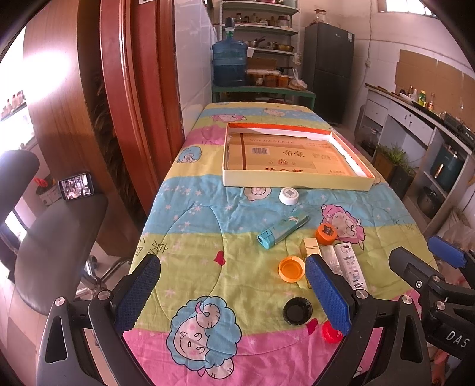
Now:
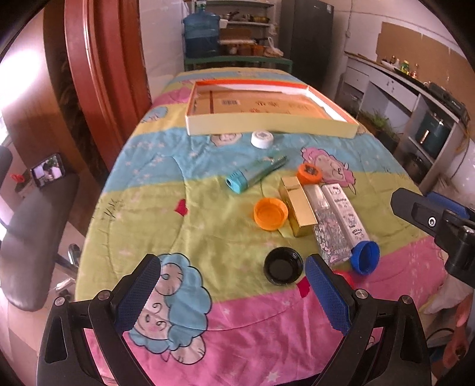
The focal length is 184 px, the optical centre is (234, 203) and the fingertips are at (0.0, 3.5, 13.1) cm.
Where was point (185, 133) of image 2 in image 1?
[220, 183]
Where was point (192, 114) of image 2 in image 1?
[228, 167]
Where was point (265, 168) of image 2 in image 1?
[290, 228]
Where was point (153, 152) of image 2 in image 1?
[191, 199]
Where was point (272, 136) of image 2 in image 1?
[298, 193]
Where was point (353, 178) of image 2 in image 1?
[363, 234]
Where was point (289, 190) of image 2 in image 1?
[308, 248]
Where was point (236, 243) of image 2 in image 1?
[263, 291]
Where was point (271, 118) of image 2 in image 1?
[297, 175]
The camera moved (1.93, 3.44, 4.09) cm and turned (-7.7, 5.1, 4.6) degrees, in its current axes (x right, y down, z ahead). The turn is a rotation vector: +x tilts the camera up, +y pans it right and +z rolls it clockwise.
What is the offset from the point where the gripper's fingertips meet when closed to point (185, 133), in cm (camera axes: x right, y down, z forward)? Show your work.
In image 1: (220, 183)
Lens distortion: too large to triangulate
Depth by eye ≈ 25.8 cm
Right of the camera ≈ -7.4 cm
Down from the camera ≈ -10.6 cm
Offset = (right, down, depth) − fingertips = (-7.4, -10.6, 25.8) − (0.0, 3.5, 13.1) = (-7.4, -14.1, 12.7) cm
Between the fingers? no
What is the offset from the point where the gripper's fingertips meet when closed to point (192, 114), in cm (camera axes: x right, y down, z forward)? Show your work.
In image 1: (228, 167)
Lens distortion: too large to triangulate
Depth by eye ≈ 29.1 cm
Right of the camera ≈ -7.3 cm
Down from the camera ≈ -15.7 cm
Offset = (right, down, depth) − fingertips = (-7.3, -15.7, 29.1) − (0.0, 3.5, 13.1) = (-7.3, -19.2, 16.0) cm
Between the fingers? no
